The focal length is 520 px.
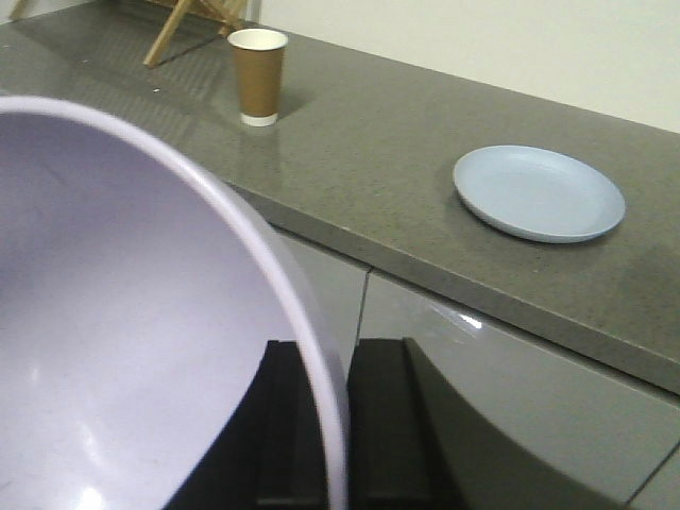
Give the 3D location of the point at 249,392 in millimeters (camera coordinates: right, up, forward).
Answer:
(-16, -27, 95)

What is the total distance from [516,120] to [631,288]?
44.6 cm

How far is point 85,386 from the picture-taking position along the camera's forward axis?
16.0 cm

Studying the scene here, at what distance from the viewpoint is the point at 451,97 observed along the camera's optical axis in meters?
1.04

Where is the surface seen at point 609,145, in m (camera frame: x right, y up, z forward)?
(0.466, 0.166, 0.916)

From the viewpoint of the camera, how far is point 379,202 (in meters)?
0.73

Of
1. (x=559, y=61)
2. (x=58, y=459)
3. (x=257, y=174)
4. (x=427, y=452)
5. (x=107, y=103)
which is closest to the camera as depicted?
(x=427, y=452)

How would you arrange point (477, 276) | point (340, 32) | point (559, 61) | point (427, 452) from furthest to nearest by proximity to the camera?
point (340, 32) > point (559, 61) > point (477, 276) > point (427, 452)

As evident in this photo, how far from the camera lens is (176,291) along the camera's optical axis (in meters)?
0.15

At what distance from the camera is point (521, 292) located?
0.60m

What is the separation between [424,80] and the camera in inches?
43.46

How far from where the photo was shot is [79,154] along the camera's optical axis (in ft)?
0.39

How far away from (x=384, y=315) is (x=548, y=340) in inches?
8.48

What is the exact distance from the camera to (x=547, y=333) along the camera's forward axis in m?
0.61

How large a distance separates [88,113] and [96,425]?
0.10 meters

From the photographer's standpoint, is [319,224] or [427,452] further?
[319,224]

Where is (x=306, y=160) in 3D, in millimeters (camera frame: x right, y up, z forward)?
(-50, 122, 803)

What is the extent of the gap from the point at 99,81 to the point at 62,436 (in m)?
0.97

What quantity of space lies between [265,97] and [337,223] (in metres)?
0.29

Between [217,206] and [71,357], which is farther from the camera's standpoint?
[71,357]

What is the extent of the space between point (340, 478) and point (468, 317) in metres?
0.60

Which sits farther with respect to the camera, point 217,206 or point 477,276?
point 477,276

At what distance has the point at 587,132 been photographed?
37.37 inches
